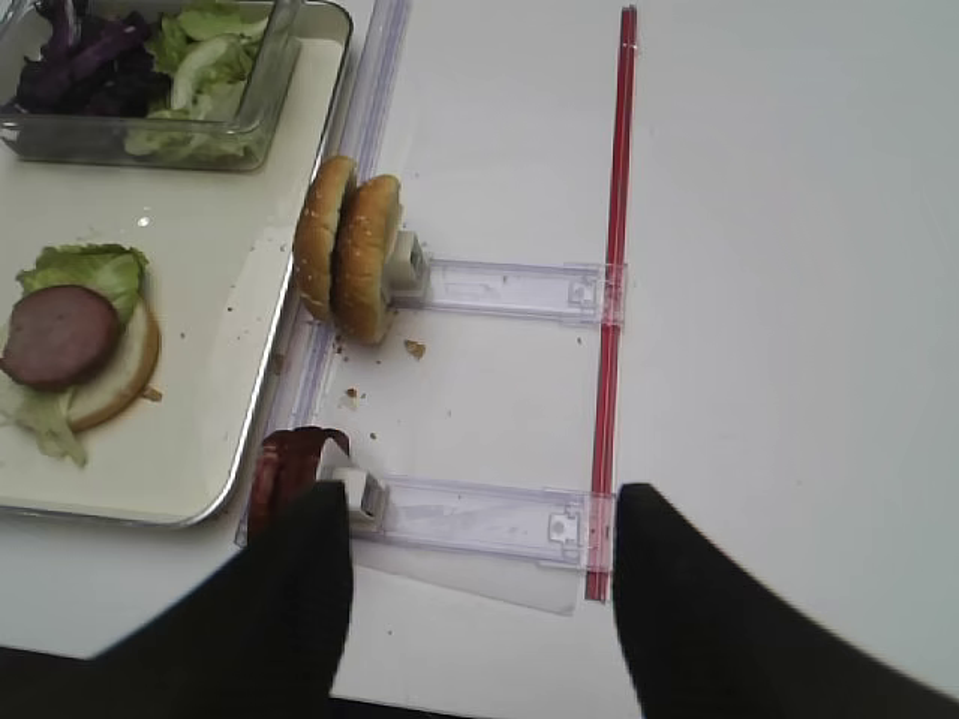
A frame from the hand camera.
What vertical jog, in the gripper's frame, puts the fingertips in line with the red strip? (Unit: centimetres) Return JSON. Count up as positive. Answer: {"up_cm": -17}
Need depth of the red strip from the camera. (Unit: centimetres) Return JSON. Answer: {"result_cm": 36}
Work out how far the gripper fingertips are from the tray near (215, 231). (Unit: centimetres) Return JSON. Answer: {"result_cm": 39}
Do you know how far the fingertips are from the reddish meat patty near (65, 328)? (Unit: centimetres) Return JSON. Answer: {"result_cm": 36}
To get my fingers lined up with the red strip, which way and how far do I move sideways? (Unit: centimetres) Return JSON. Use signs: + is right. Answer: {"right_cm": 6}
